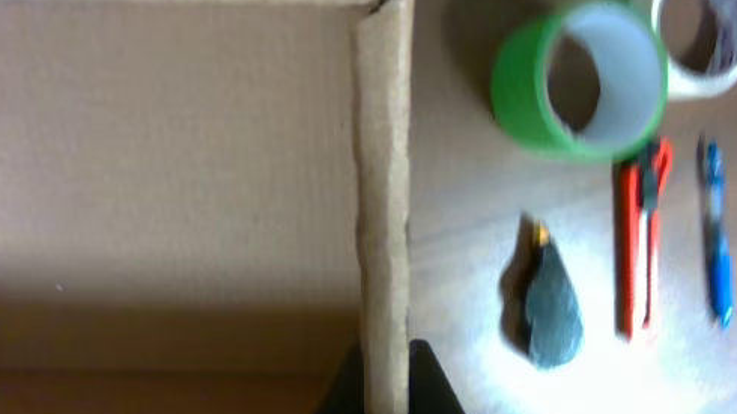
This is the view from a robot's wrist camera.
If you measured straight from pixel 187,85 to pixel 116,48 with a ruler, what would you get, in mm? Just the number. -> 20
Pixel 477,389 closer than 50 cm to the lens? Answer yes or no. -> yes
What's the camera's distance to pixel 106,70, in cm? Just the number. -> 14.0
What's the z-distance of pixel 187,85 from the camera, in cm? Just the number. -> 14.2
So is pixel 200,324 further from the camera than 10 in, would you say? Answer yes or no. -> no
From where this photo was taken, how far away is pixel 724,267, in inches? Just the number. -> 13.8
